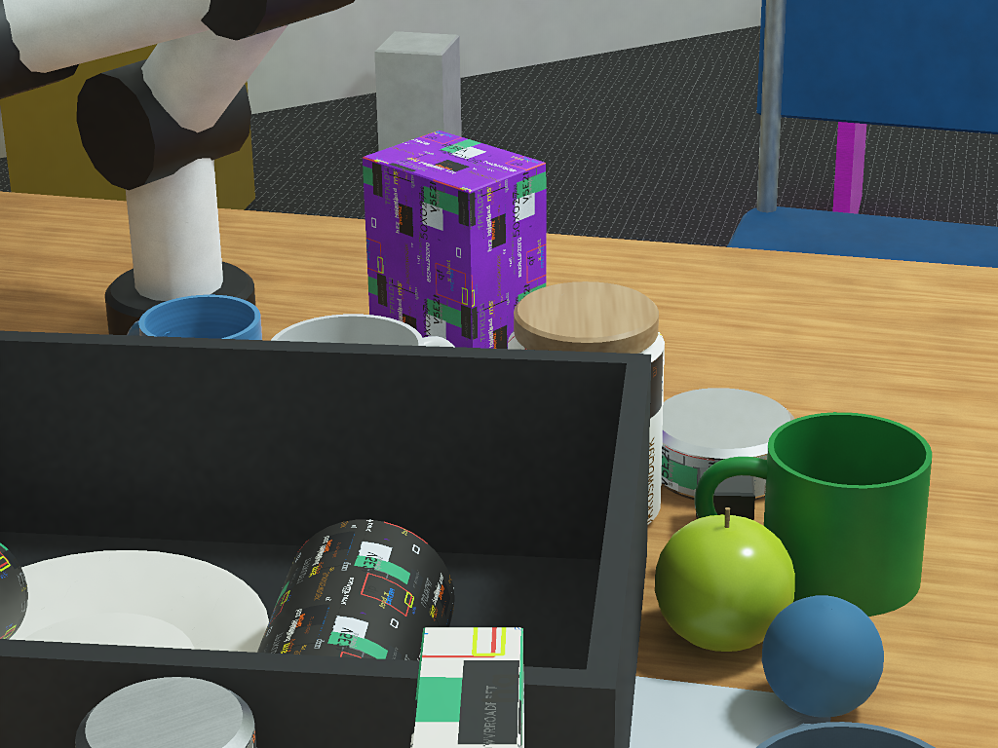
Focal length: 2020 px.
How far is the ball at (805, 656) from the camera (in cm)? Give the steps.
Real size ≈ 5.5 cm
Edge pixels: (762, 656), (883, 656)
Apparent size = 883 - 762 = 121 px
Depth = focal length × real size / apparent size = 2020 × 5.5 / 121 = 91.8 cm
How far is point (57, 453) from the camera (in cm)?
109.0
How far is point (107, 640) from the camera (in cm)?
100.9
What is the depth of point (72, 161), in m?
3.994
